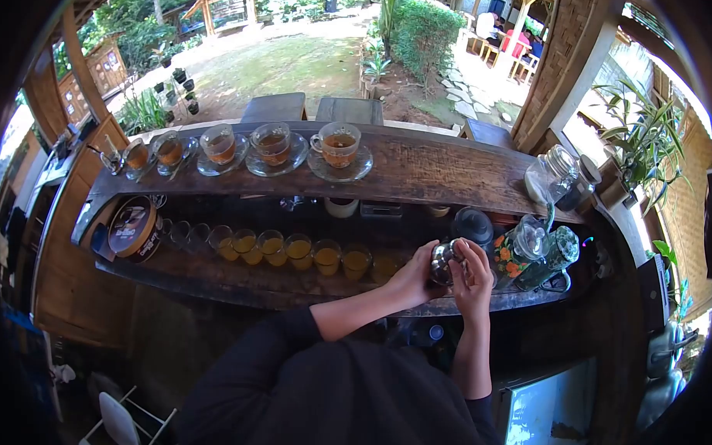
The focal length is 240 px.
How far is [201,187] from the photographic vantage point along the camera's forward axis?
46.2 cm

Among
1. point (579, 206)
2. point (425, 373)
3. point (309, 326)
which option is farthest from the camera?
point (579, 206)

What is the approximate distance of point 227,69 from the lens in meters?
3.784

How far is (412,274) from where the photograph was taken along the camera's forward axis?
1.265 ft

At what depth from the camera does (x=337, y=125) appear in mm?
463

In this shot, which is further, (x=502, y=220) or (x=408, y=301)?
(x=502, y=220)

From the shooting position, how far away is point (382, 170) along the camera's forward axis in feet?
1.657

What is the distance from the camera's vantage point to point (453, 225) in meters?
0.458

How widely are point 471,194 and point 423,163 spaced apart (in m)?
0.131

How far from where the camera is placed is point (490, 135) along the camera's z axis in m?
1.053

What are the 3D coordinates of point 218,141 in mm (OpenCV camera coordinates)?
(-336, -201, 489)

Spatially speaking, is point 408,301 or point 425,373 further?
point 408,301

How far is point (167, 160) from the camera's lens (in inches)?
17.00

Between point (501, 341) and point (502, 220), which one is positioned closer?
point (502, 220)

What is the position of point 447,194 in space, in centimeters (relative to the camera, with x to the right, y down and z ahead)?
(19.8, -6.0, 48.6)

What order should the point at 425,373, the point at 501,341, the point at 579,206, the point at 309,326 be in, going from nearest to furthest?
the point at 425,373 → the point at 309,326 → the point at 579,206 → the point at 501,341

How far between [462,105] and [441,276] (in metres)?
2.926

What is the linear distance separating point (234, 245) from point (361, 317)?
0.332m

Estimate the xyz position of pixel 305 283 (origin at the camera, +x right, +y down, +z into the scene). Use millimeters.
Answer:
(-114, 137, 516)

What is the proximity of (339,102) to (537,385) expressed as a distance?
1397mm

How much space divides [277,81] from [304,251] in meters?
3.808

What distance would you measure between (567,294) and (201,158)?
3.840 feet

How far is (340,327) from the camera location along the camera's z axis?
0.341m
